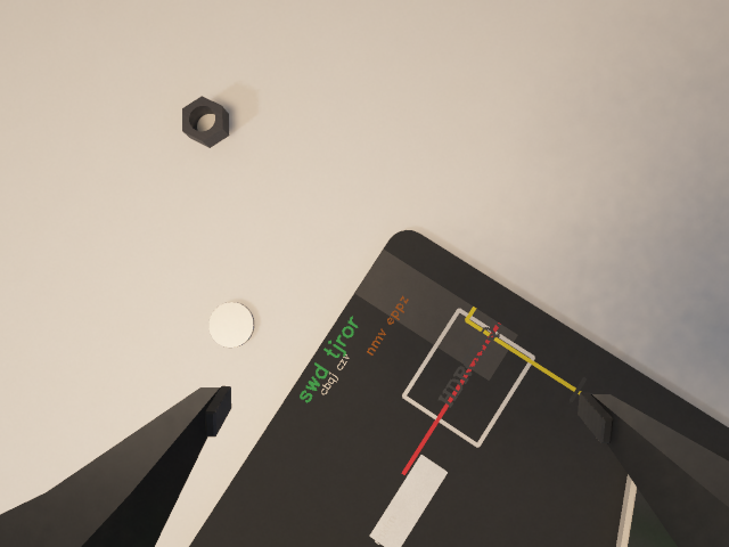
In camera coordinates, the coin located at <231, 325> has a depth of 271 millimeters.
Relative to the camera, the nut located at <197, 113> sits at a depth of 280 millimeters.
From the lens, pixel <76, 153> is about 288 millimeters away.
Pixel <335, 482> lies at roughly 259 millimeters from the camera.
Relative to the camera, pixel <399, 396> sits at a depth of 261 millimeters.
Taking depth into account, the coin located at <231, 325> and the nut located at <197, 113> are 103 millimeters apart.
